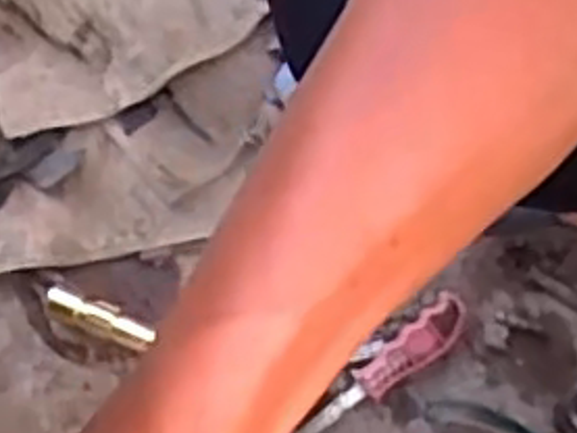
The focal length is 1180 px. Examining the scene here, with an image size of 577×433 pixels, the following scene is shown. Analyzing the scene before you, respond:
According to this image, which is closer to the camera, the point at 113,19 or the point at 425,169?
the point at 425,169

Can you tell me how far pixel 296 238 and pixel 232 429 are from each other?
55 millimetres

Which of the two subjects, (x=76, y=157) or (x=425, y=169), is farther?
(x=76, y=157)

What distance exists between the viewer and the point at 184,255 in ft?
3.028

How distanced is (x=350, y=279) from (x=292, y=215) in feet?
0.080

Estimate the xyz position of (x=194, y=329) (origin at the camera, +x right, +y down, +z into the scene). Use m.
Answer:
(-0.025, 0.031, 0.325)

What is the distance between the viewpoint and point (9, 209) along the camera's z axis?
938mm

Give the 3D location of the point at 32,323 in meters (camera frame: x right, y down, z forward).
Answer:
(-0.190, 0.081, 0.925)

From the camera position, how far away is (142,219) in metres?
0.918

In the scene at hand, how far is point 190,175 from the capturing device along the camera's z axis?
91.6 cm

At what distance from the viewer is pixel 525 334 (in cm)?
88.9

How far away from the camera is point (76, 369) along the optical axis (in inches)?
35.57

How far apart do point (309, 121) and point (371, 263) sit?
0.146 feet

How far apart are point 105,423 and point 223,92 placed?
1.970 ft

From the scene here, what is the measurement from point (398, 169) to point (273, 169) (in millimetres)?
36

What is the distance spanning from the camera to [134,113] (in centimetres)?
93.8

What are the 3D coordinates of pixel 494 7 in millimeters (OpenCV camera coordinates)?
(59, -60, 336)

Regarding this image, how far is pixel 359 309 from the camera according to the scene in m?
0.339

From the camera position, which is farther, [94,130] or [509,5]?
[94,130]

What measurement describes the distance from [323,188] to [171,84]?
0.592 m

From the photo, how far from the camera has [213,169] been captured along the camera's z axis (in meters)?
0.916
